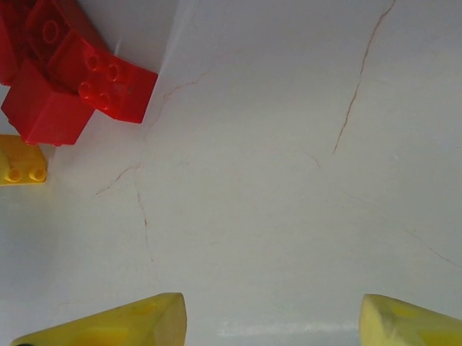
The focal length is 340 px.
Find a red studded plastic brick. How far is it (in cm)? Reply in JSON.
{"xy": [48, 114], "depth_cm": 19.5}
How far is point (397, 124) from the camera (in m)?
0.15
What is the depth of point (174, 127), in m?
0.20
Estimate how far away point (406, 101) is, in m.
0.15
